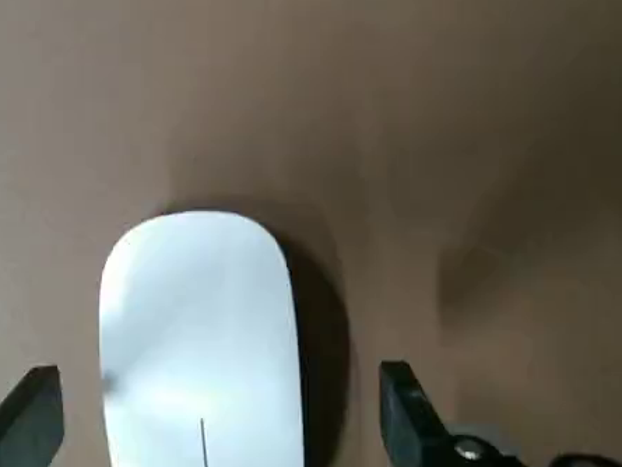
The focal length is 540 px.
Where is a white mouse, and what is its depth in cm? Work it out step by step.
Pixel: (199, 320)
Endpoints: (101, 370), (297, 359)
Apparent size = sqrt((297 - 101)^2 + (370 - 359)^2) = 196 px
Real size: about 5.6 cm
Distance = focal length * real size / apparent size = 540 * 5.6 / 196 = 15.4 cm
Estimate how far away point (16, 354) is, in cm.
17.5
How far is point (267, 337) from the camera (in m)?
0.153
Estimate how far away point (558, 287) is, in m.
0.171
